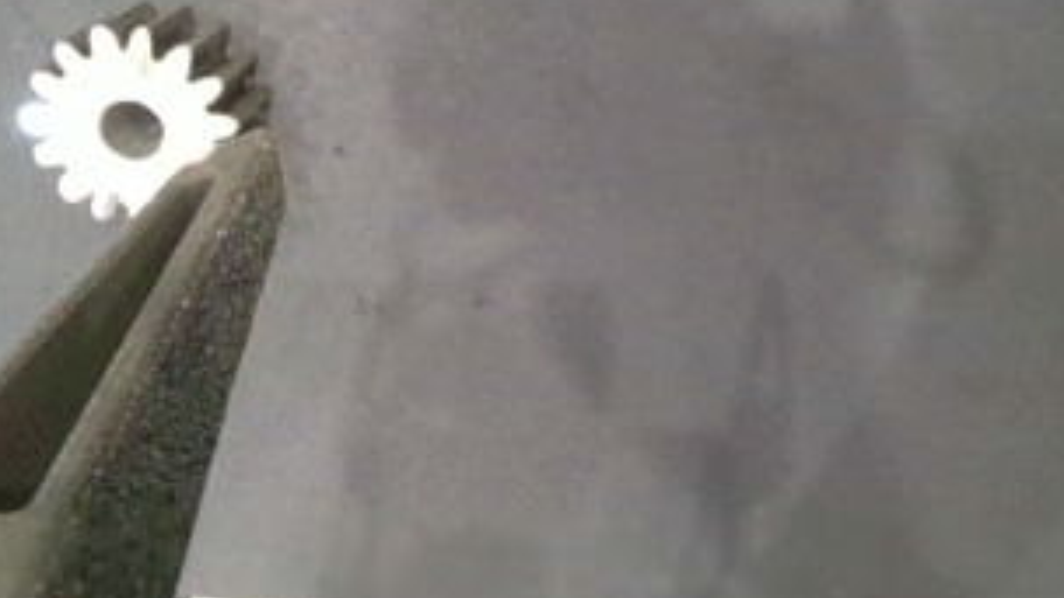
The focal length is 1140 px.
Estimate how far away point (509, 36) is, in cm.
29.4
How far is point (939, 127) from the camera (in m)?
0.30
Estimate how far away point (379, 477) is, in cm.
34.3
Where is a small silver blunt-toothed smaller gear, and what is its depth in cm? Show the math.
Pixel: (148, 96)
Edge pixels: (45, 167), (225, 33)
Span in the image = sqrt((225 - 45)^2 + (167 - 33)^2) = 224 px
True span: about 5.4 cm
Distance = focal length * true span / span in the image = 1140 * 5.4 / 224 = 27.5 cm
